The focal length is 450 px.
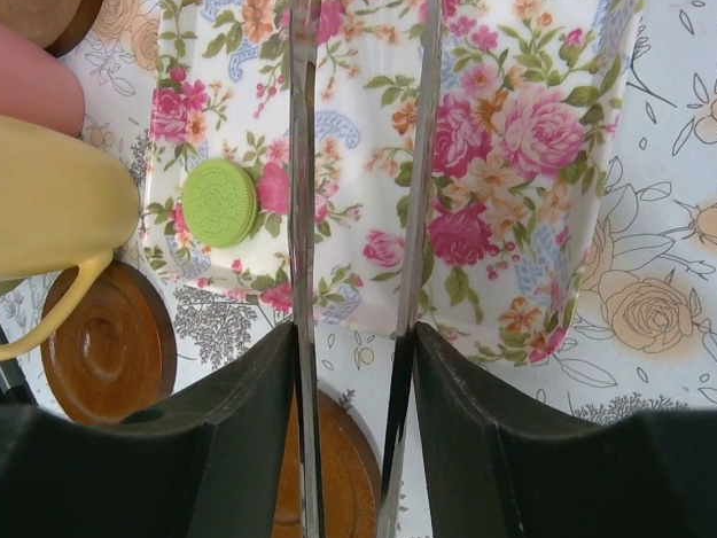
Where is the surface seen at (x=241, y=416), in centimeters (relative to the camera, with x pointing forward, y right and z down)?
(7.8, -2.0, 2.6)

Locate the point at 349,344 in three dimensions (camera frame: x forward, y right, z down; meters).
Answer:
(0.213, -0.004, 0.036)

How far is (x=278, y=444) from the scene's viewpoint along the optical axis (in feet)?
0.364

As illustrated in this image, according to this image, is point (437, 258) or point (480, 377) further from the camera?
point (437, 258)

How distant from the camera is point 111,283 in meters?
0.263

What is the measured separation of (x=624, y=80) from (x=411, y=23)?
0.286ft

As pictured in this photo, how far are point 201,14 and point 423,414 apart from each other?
0.228m

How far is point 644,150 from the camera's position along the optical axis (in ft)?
0.527

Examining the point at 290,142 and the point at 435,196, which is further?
the point at 290,142

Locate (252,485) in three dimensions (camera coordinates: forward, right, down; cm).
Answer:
(8.6, -2.0, 4.2)

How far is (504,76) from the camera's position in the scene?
175mm

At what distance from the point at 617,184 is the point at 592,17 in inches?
2.39

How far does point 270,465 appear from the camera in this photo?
0.334ft

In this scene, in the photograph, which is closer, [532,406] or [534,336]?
[532,406]

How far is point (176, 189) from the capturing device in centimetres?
24.5

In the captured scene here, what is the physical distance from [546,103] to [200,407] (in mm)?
160

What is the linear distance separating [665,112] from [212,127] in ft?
0.658

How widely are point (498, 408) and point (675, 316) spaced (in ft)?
0.396

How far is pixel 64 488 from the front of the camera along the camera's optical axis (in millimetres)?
37

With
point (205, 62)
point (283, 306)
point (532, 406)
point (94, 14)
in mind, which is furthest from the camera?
point (94, 14)

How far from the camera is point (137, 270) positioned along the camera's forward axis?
267mm

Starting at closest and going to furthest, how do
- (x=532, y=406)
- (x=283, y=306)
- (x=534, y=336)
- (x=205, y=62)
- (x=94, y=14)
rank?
(x=532, y=406)
(x=534, y=336)
(x=283, y=306)
(x=205, y=62)
(x=94, y=14)

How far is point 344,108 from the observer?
0.203 meters
